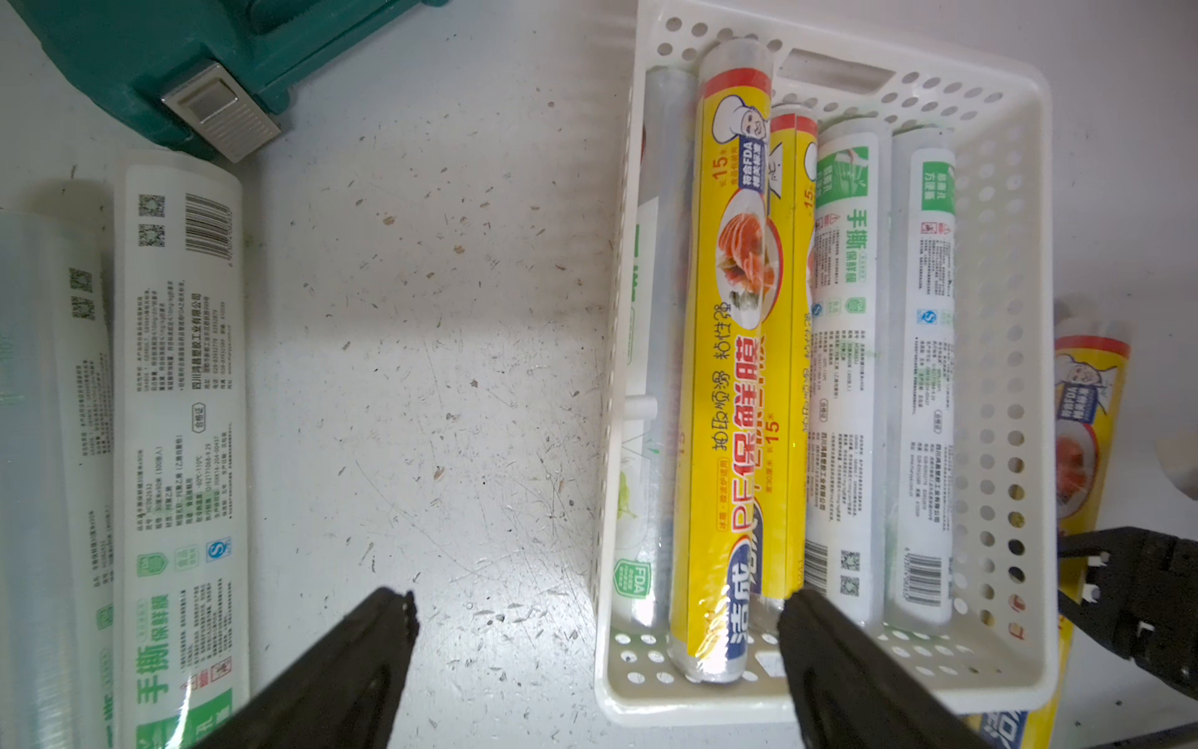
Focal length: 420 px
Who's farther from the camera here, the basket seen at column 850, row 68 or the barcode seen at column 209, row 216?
the basket

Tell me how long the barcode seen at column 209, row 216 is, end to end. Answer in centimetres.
about 2.6 cm

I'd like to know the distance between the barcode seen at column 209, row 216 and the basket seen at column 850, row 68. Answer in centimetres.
about 36.1 cm

